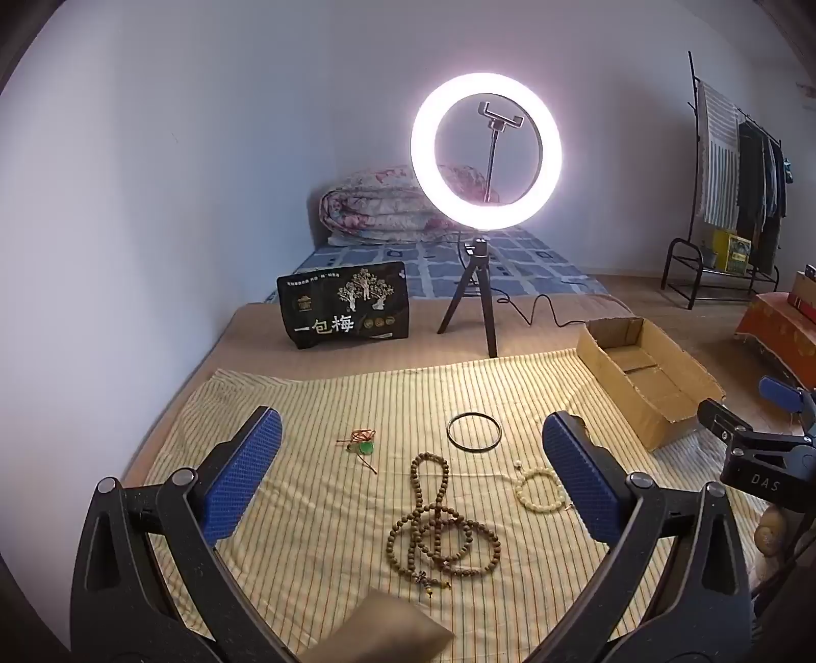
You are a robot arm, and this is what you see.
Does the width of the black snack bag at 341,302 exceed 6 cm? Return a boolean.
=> True
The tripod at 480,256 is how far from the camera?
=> Approx. 51.2 cm.
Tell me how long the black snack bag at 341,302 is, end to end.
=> Approx. 23.2 cm.
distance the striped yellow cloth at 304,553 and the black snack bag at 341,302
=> Approx. 40.8 cm.
